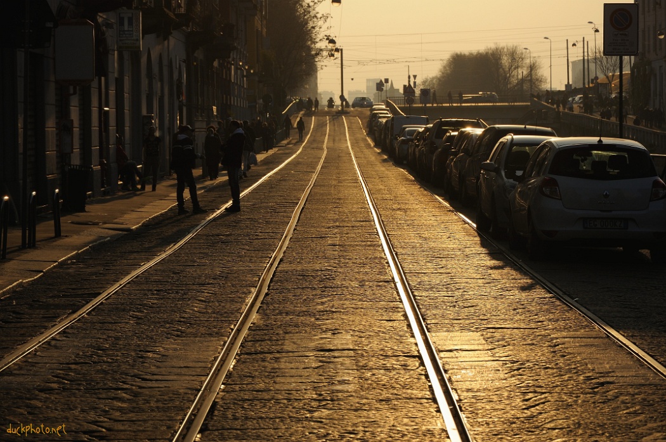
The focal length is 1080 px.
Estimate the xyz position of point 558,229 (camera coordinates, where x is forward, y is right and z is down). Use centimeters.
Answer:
(1316, 274, 11)

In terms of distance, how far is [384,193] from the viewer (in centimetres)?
2744

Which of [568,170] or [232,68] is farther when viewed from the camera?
[232,68]

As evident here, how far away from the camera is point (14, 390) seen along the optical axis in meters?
6.86

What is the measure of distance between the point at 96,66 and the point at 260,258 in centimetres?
1205

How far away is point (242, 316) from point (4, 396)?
3076mm

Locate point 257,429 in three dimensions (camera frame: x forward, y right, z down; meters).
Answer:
(5.91, -0.41, 1.14)

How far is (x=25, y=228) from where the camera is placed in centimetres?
1480

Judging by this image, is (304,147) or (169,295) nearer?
(169,295)

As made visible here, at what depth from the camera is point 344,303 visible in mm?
10188

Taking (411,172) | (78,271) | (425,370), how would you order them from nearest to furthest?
1. (425,370)
2. (78,271)
3. (411,172)

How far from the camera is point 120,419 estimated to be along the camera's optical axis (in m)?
6.16

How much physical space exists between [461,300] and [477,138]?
12.7 m

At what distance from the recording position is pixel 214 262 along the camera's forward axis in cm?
1347

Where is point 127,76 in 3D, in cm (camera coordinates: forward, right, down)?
(3000, -571, -401)

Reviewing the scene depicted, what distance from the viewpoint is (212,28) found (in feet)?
144

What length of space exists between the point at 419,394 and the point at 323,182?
83.3 ft

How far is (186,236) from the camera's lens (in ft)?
54.7

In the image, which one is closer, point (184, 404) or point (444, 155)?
point (184, 404)

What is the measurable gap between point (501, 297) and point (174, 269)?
13.8 ft

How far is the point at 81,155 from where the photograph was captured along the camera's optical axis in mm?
24719

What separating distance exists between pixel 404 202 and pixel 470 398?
57.9 feet

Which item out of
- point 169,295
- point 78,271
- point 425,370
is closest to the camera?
point 425,370
